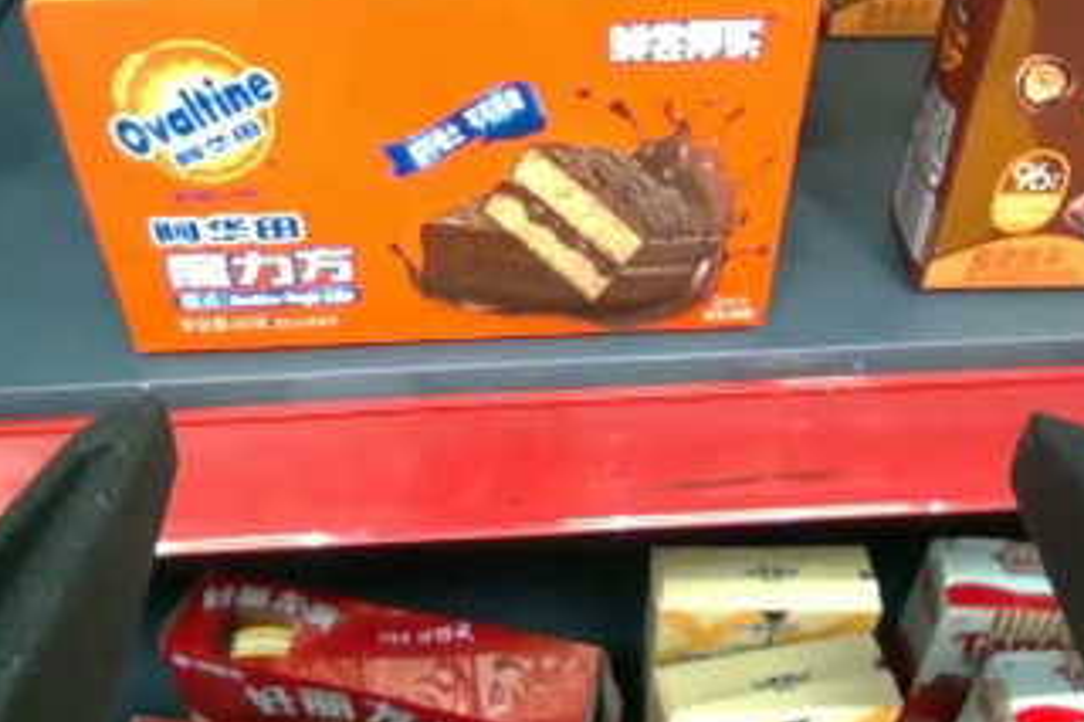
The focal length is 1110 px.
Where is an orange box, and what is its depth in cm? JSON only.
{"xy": [428, 116], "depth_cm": 25.1}
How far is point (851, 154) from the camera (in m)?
0.36
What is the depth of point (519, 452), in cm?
29.7
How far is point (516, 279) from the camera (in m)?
0.28
